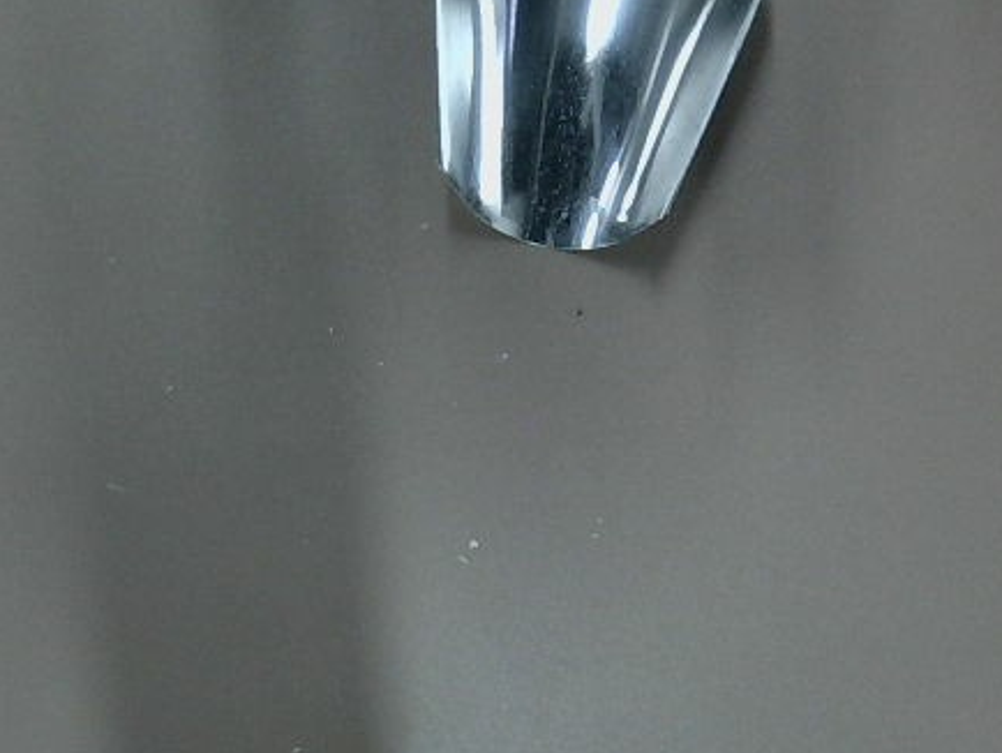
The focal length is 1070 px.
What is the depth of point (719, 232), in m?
0.333
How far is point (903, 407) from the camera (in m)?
0.336
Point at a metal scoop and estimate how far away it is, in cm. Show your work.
Location: (592, 19)
Edges: (439, 76), (728, 76)
Size in pixels = 728 - 439 = 289 px
Actual size: about 8.4 cm
Depth = focal length * actual size / size in pixels = 1070 * 8.4 / 289 = 31.1 cm
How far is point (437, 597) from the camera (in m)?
0.341
